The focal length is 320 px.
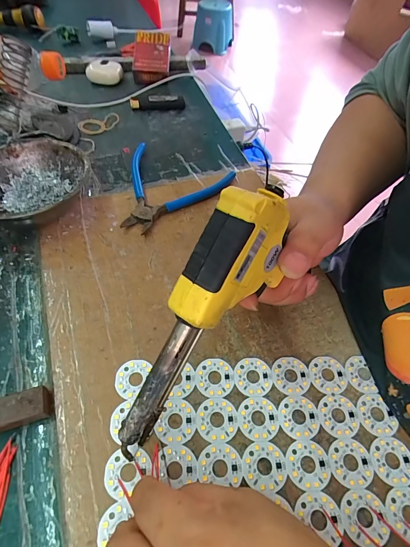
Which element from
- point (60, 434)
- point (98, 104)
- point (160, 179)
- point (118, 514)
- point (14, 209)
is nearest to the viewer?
point (118, 514)

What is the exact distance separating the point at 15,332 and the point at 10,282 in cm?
5.4

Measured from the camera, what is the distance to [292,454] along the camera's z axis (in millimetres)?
226

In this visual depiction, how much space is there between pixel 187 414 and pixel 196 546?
0.352 feet

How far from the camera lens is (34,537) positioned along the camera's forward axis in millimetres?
196

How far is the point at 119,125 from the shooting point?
455 mm

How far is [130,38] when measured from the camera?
2.118ft

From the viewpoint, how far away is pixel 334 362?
0.874ft

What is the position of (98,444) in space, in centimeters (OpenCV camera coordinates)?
(-7.4, 11.8, 22.3)

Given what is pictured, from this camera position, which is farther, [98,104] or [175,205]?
[98,104]

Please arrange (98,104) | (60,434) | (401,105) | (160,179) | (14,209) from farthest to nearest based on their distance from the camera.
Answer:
(98,104)
(160,179)
(14,209)
(401,105)
(60,434)

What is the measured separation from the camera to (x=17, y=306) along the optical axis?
0.28 m

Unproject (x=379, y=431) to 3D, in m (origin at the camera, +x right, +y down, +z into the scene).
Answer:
(0.130, 0.117, 0.239)

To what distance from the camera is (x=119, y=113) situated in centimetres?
47.0

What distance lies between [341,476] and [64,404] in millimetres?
203

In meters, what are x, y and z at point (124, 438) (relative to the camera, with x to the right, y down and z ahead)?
(-0.049, 0.100, 0.195)

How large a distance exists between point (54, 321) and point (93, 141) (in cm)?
26.0

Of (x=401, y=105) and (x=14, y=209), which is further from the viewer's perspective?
(x=14, y=209)

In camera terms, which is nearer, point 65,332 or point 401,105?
point 65,332

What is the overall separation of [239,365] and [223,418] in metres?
0.04

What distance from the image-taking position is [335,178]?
0.986 ft

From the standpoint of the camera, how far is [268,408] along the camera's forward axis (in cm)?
24.3

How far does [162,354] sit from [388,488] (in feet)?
0.59
